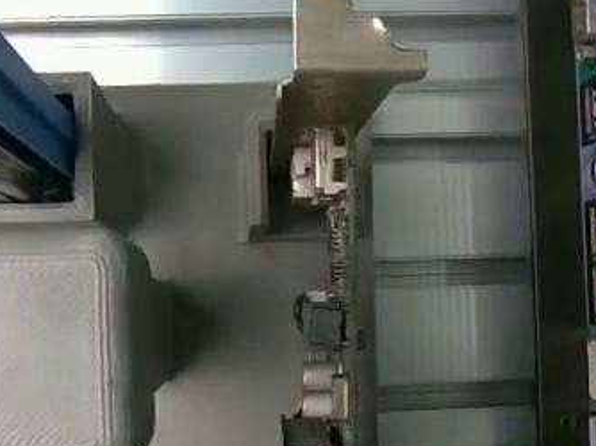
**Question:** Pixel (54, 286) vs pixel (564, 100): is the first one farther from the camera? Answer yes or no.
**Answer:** no

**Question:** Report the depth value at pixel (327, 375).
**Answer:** 15.2 cm

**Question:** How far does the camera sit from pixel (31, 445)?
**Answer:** 7.3 cm

